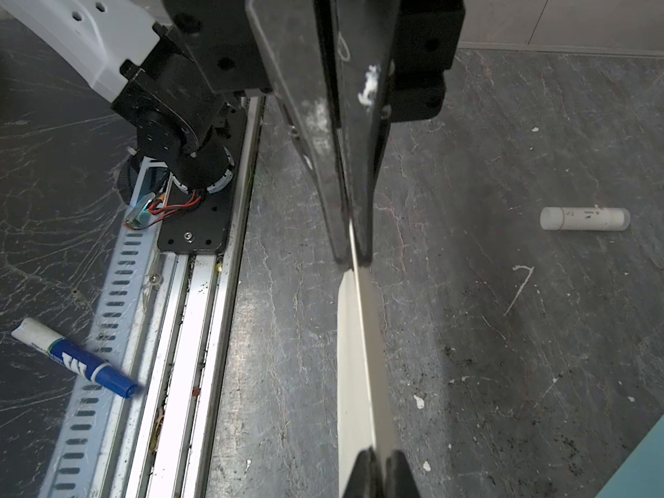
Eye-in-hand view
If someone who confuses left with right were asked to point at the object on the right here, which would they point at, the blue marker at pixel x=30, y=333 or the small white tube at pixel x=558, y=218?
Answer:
The blue marker
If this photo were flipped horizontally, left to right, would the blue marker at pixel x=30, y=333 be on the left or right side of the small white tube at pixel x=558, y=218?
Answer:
Right
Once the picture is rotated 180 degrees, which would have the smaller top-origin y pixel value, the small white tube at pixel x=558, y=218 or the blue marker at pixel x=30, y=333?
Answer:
The blue marker
